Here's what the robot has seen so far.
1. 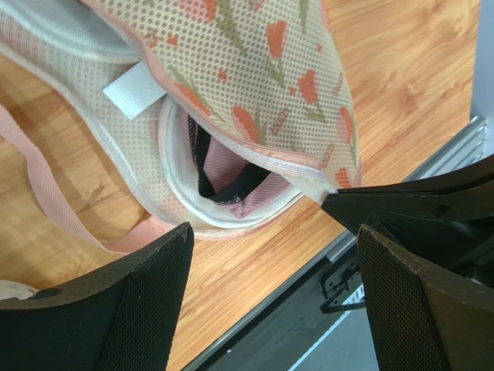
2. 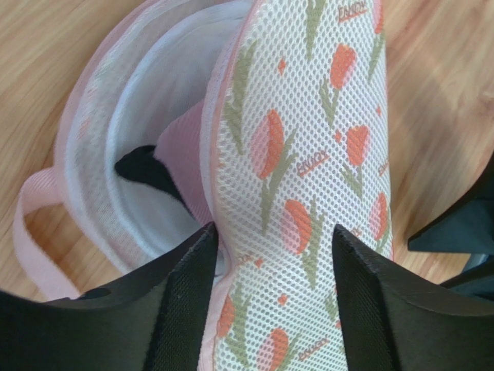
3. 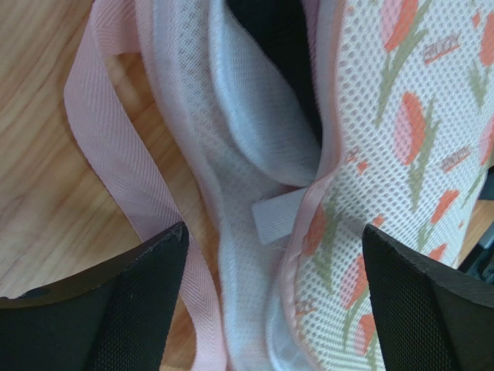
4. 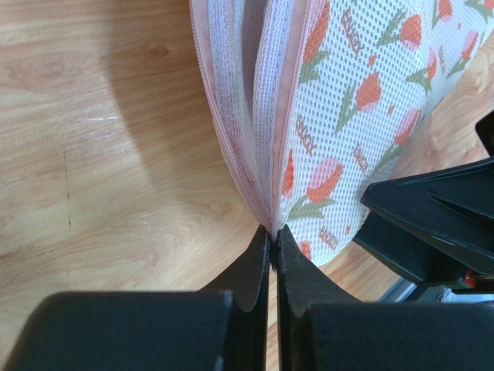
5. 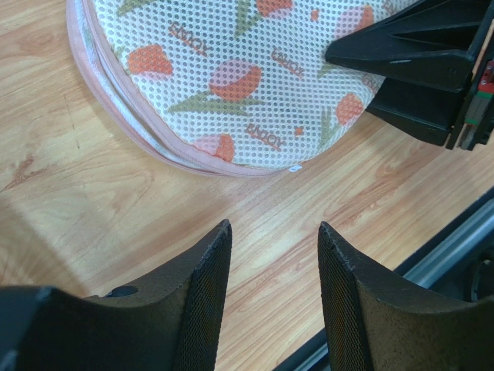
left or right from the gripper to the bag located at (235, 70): Left
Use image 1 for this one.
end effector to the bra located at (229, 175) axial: 0.091m
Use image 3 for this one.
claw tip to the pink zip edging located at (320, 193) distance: 0.032m
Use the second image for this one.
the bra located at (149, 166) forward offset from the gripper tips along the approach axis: 0.024m
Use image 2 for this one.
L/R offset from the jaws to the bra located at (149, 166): 0.057m to the left
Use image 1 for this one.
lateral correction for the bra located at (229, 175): 0.035m to the left
